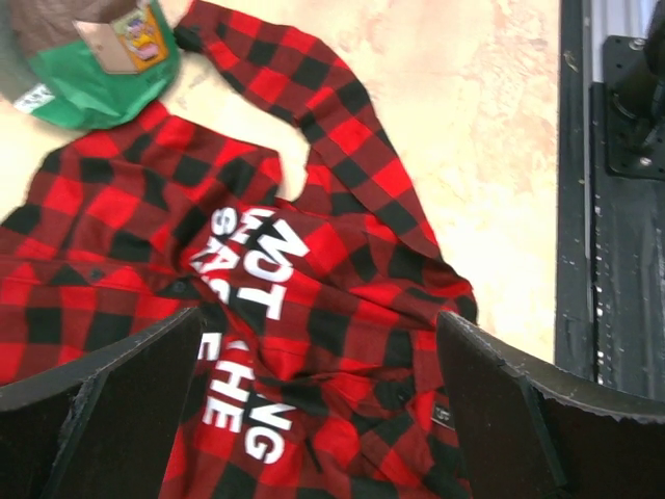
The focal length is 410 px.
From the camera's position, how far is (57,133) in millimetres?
481

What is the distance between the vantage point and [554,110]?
487mm

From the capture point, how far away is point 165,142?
0.448 meters

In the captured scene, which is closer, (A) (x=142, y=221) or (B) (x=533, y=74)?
(A) (x=142, y=221)

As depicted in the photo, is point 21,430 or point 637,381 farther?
point 637,381

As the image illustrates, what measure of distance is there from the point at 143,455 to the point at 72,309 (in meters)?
0.351

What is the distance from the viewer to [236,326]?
0.348m

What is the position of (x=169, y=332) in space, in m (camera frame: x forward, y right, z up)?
(0.121, -0.051, -0.024)

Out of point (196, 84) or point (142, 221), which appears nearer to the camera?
point (142, 221)

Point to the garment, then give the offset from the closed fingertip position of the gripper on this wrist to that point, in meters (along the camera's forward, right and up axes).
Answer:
(353, 259), offset (0.235, 0.022, 0.018)

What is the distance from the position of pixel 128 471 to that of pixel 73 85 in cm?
46.6

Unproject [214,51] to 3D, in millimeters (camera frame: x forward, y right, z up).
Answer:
(491, -152, 246)

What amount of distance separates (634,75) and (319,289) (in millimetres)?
424

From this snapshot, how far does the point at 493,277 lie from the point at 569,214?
12.0 centimetres

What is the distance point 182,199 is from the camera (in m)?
0.396

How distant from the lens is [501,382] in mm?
91

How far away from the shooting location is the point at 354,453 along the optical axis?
0.334 m

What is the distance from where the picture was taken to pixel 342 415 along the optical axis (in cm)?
34.9
